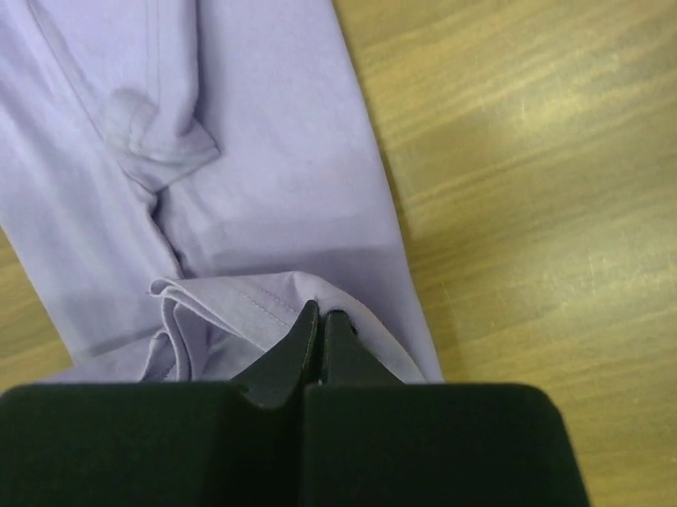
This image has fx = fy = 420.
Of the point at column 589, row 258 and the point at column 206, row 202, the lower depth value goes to the point at column 589, row 258.
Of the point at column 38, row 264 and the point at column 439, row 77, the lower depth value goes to the point at column 439, row 77.
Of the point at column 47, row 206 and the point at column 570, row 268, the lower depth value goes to the point at column 570, row 268.
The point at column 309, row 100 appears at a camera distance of 188 mm.
